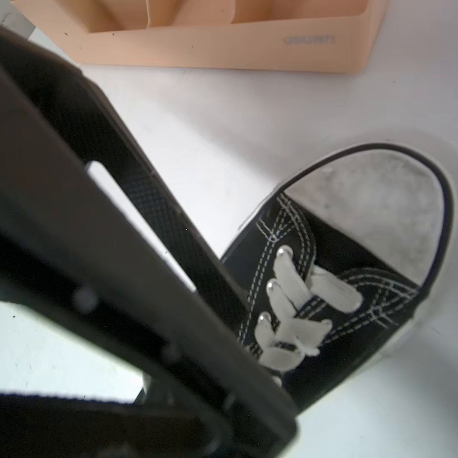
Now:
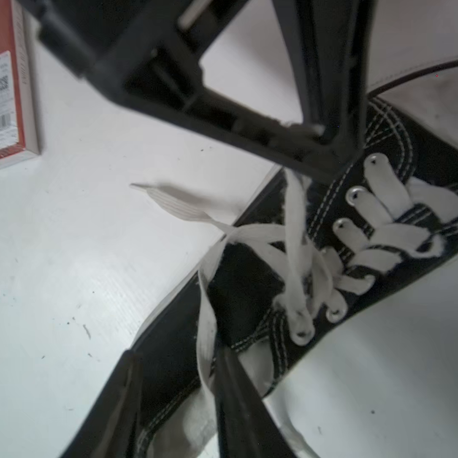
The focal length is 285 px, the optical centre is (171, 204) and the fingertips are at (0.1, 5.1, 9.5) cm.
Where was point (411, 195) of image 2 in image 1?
[310, 286]
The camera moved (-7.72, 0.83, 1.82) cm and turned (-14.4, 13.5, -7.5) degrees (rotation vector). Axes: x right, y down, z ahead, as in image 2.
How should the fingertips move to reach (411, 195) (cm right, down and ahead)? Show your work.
In image 1: (310, 286)
Lens distortion: small
Without the rotation = (310, 286) rotated by (14.4, -13.5, 7.5) degrees = (224, 220)
Shift in x = 224 - 411 = -187 px
Pixels from centre = 224 - 171 = 53 px
Depth = (focal length * move right - pixels from centre * move ahead) / shift = (285 * (-7.72) - 53 * 1.82) / (-187) = (-2200.2 - 96.46) / (-187) = -2296.66 / (-187) = 12.3 cm
Right of the camera = (x - centre x) * depth / focal length = (411 - 171) * 12.3 / 285 = 10.4 cm
Down from the camera = (y - centre y) * depth / focal length = (195 - 204) * 12.3 / 285 = -0.4 cm
From the fingertips = (right, down, depth) - fingertips = (10.4, -0.4, 12.3) - (0.1, 5.1, 9.5) = (10.3, -5.5, 2.8) cm
Between the fingers? no
